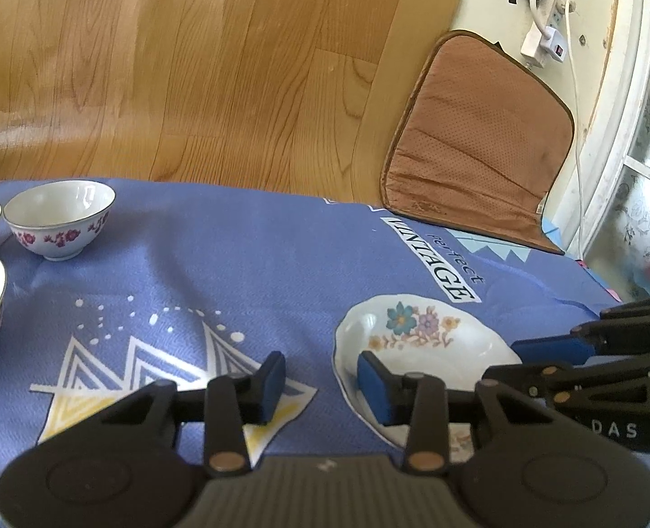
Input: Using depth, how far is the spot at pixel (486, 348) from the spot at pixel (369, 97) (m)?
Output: About 0.370 metres.
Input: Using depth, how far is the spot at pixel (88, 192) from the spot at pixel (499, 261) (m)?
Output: About 0.429 metres.
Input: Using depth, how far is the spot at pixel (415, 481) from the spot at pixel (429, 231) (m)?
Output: About 0.369 metres.
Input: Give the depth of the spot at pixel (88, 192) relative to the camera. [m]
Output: About 0.212 metres.
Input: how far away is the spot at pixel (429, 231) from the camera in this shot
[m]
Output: About 0.394 metres.
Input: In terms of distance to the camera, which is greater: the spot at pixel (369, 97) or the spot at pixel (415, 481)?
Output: The spot at pixel (369, 97).
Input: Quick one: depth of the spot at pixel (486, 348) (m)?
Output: About 0.182 metres.
